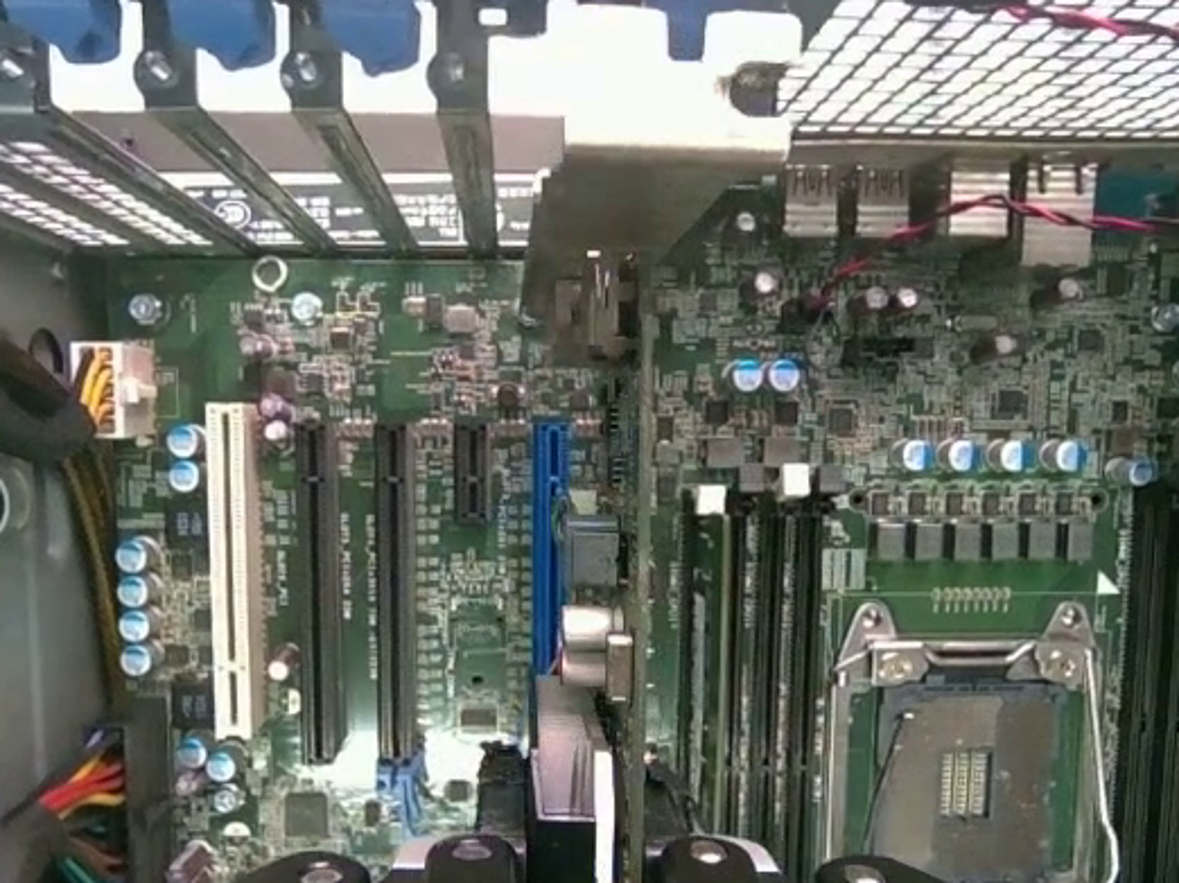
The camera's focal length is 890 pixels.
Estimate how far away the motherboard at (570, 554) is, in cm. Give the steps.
Actual size ≈ 27.4 cm
Edge pixels: (121, 534), (1129, 579)
Size in the image = √((1129 - 121)² + (579 - 534)²) = 1009 px
Depth = focal length · actual size / size in the image = 890 · 27.4 / 1009 = 24.2 cm
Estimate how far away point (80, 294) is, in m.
0.23
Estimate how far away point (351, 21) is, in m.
0.11
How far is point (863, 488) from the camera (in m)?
0.24
